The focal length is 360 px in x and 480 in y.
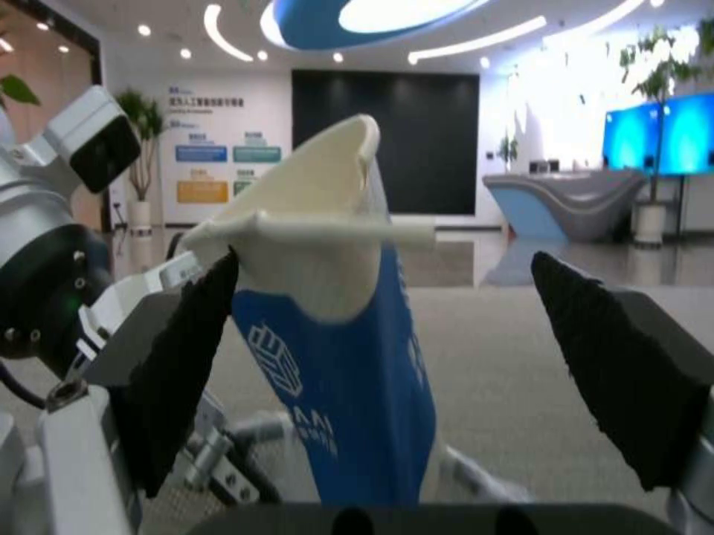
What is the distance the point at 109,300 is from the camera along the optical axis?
0.199 metres

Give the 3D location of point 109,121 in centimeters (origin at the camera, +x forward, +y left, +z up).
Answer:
(22.6, 15.7, 6.9)

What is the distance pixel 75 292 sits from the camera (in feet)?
0.669

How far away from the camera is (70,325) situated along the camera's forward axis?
0.663 feet

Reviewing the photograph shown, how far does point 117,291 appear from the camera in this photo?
7.96 inches

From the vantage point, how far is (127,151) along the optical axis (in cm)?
24.3

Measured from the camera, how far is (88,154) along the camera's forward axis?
0.731 feet

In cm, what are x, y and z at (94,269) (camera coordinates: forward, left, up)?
(21.4, 15.7, -0.1)

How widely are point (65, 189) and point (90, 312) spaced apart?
73 millimetres

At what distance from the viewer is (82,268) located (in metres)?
0.208

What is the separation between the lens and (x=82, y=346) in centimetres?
18.7

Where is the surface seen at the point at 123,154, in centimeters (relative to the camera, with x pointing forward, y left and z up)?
(24.1, 15.8, 5.6)

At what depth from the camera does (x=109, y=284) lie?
21.5cm
